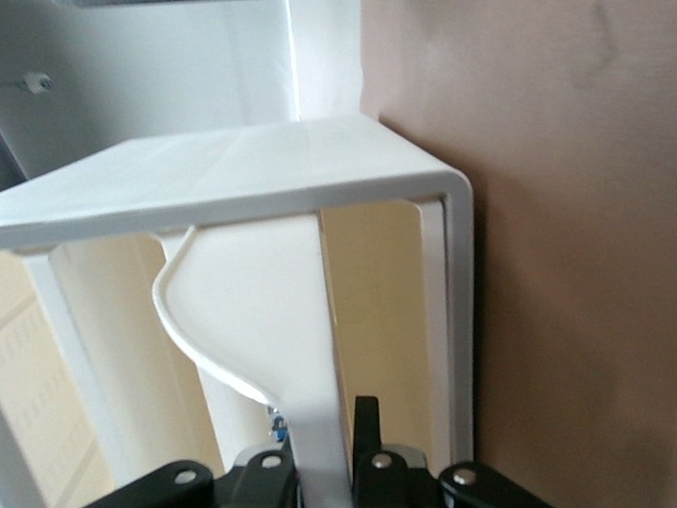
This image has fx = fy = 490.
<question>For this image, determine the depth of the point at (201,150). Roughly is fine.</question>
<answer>41 centimeters</answer>
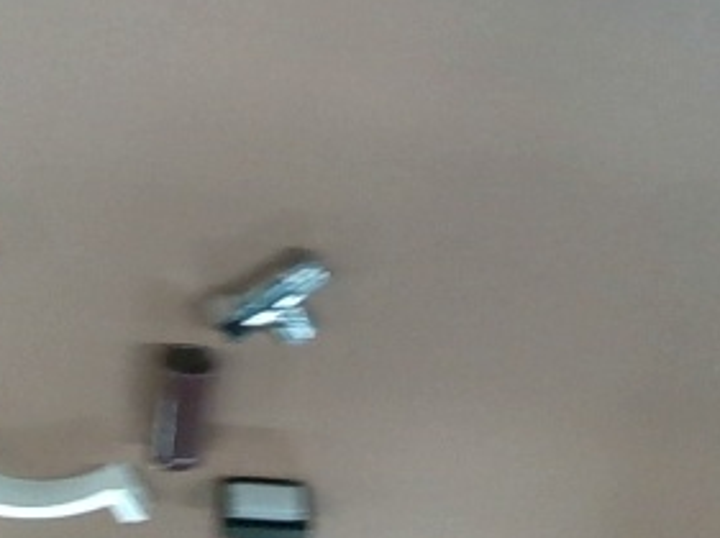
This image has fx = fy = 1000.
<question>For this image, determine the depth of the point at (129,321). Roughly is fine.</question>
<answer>51 centimeters</answer>
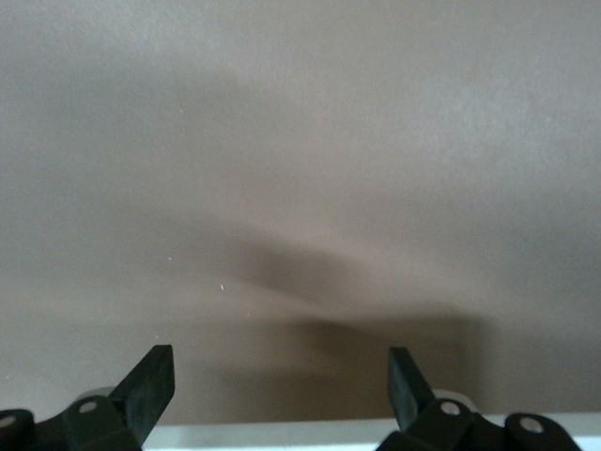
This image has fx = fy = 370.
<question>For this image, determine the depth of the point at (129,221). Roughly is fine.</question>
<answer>21 centimeters</answer>
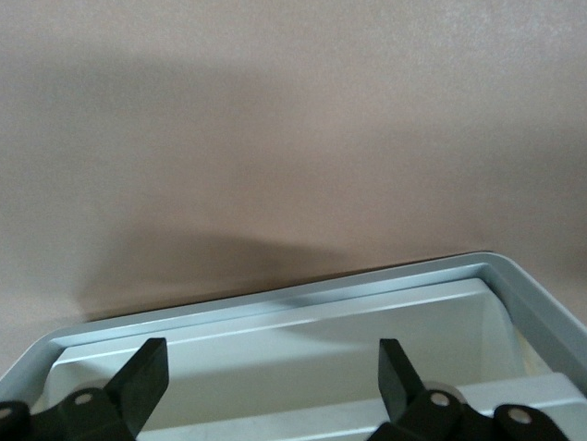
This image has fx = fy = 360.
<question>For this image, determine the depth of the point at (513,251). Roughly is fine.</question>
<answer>20 centimeters</answer>
